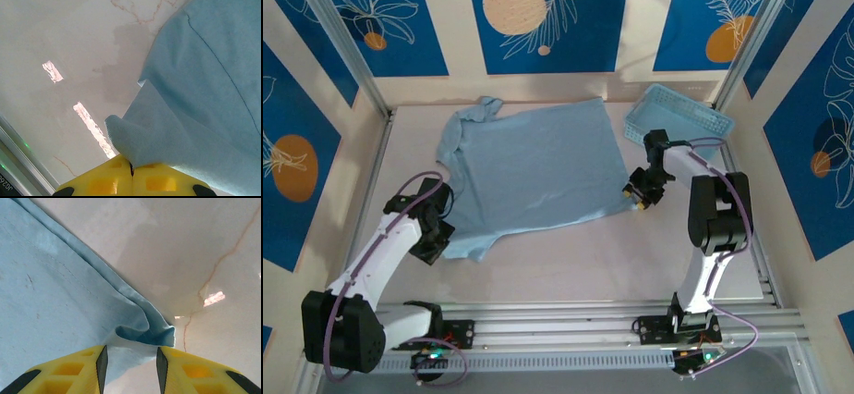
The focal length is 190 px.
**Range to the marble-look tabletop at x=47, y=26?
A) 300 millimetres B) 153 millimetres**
B

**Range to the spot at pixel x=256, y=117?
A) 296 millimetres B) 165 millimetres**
B

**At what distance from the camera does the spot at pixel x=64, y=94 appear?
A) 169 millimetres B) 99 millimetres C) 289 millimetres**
A

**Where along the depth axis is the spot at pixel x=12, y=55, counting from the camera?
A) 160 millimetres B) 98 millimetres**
A

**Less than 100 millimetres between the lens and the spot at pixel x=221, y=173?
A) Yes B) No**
B

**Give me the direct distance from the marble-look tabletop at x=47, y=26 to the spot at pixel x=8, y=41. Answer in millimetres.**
36 millimetres

